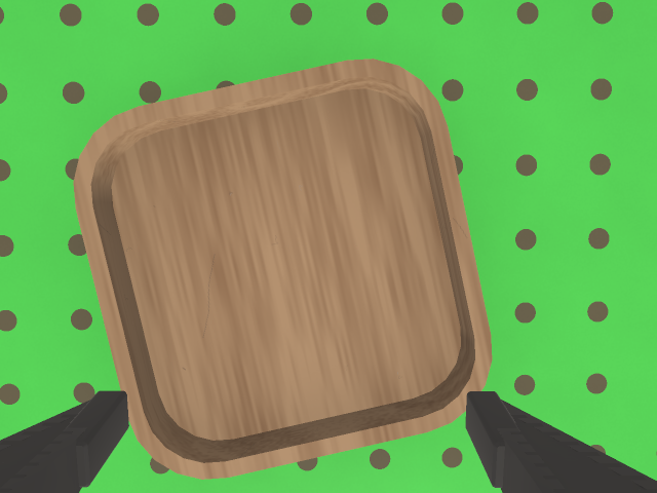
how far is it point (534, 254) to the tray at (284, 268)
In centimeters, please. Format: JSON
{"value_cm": 9.0}
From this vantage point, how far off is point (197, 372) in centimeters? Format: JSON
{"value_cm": 21.6}
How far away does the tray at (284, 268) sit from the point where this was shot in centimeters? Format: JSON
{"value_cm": 21.5}
